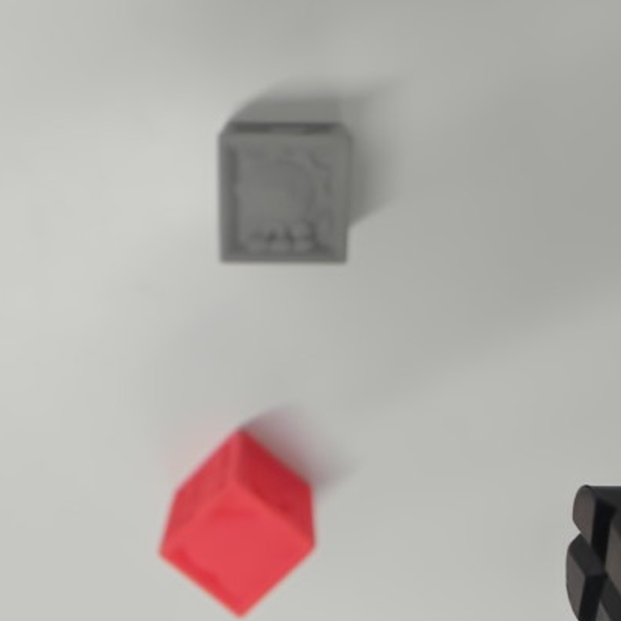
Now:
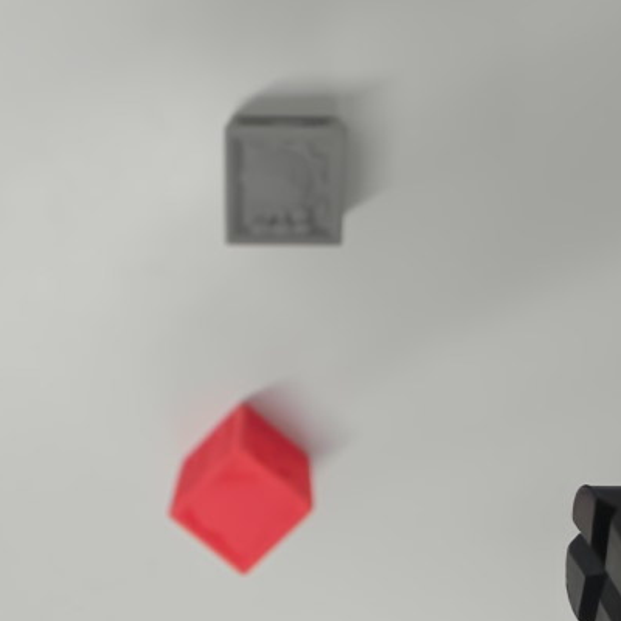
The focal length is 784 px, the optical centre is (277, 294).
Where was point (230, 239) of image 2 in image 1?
[225, 257]
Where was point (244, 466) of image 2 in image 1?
[240, 502]
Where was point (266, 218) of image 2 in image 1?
[264, 233]
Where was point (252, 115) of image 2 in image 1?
[248, 122]
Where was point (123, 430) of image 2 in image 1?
[111, 460]
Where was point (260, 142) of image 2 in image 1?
[257, 151]
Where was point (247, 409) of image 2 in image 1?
[244, 436]
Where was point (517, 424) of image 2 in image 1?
[534, 453]
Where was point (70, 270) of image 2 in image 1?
[53, 289]
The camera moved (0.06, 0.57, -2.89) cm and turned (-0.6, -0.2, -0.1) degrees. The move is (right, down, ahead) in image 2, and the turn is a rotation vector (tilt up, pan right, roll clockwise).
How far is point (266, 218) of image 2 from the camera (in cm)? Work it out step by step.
Match in image 1: (264, 233)
Lens distortion: small
With the camera's turn undone = (264, 233) rotated by (0.6, 0.2, 0.1) degrees = (267, 225)
Shift in y = 225 − 218 = 7 px, too small to triangulate
Depth by eye ≈ 35.8 cm
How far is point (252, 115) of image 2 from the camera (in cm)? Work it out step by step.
Match in image 1: (248, 122)
Lens distortion: small
With the camera's turn undone = (248, 122) rotated by (0.6, 0.2, 0.1) degrees = (251, 113)
Shift in y = 113 − 115 = -2 px, too small to triangulate
Depth by eye ≈ 39.3 cm
